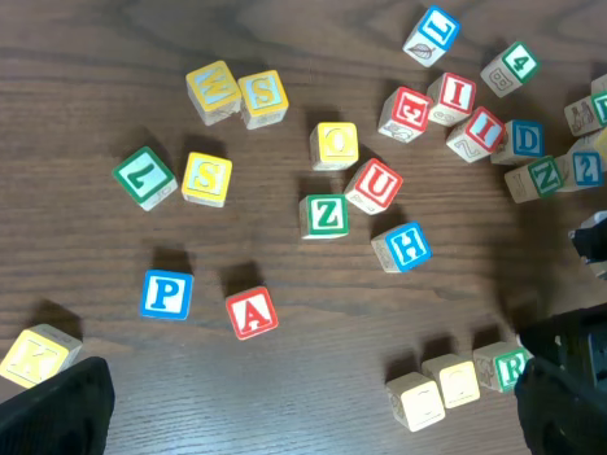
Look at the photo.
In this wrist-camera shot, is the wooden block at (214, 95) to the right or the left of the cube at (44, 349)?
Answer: Right
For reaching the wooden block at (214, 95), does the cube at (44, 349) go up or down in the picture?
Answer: Up
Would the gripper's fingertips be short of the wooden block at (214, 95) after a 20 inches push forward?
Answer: No
